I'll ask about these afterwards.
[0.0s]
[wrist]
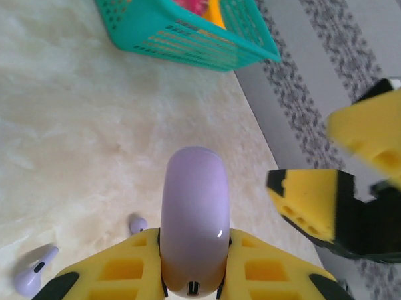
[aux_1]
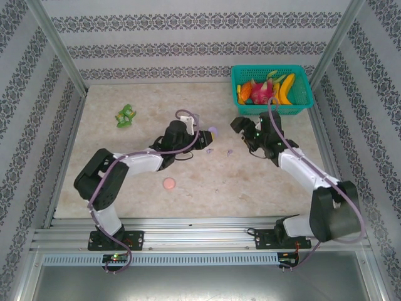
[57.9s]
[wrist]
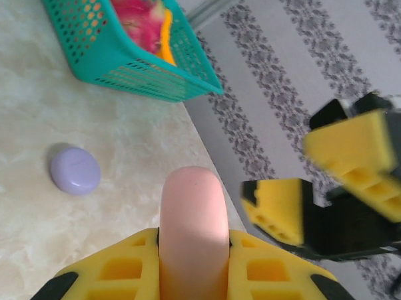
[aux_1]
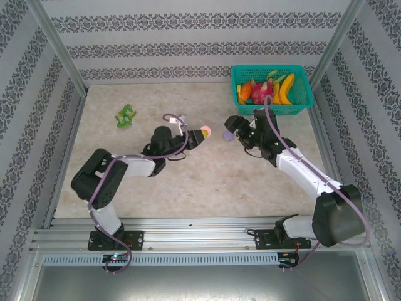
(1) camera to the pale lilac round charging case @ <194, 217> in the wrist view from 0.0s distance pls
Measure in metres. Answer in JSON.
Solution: {"value_m": 0.072}
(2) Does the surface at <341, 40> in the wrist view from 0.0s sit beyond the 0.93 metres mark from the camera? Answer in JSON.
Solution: {"value": false}
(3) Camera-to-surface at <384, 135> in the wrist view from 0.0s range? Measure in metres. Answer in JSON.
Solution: {"value_m": 0.113}
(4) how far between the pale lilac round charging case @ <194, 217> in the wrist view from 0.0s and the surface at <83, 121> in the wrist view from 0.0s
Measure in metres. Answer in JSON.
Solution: {"value_m": 0.206}
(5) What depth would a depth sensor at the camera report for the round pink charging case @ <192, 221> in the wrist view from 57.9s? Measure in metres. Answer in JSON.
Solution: {"value_m": 0.071}
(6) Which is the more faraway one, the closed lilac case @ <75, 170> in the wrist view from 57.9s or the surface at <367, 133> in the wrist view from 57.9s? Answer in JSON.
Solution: {"value": "closed lilac case @ <75, 170> in the wrist view from 57.9s"}
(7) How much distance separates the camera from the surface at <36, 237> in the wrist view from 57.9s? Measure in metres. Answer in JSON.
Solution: {"value_m": 0.203}
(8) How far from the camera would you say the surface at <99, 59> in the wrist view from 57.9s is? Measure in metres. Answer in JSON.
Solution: {"value_m": 0.304}
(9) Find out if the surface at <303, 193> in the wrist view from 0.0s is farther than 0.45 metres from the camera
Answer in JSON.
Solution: {"value": false}
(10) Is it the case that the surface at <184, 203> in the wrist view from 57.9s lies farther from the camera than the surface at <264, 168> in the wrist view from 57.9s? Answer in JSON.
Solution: {"value": false}
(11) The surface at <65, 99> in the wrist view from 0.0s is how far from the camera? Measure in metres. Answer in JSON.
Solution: {"value_m": 0.235}
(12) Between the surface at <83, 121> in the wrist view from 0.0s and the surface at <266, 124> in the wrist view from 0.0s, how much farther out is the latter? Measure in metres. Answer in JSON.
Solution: {"value_m": 0.406}
